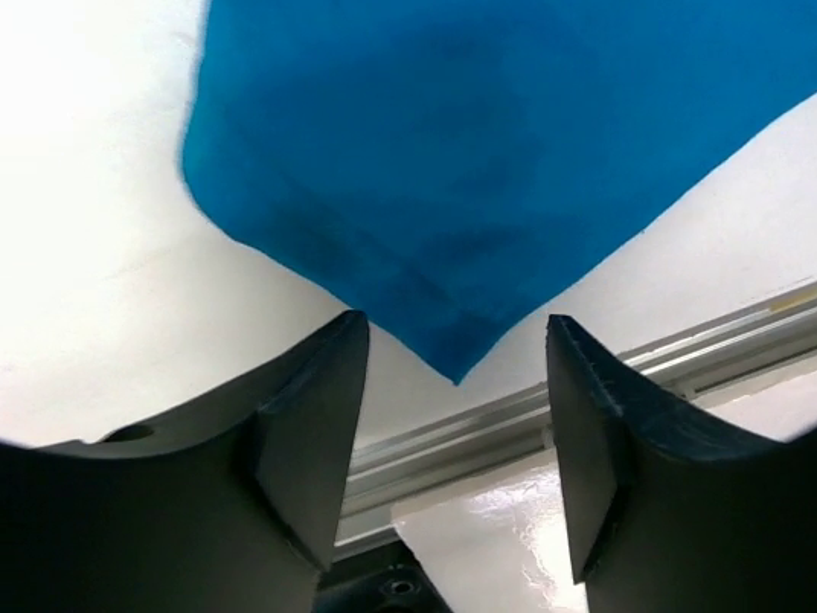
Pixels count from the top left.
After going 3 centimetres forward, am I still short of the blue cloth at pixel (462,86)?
yes
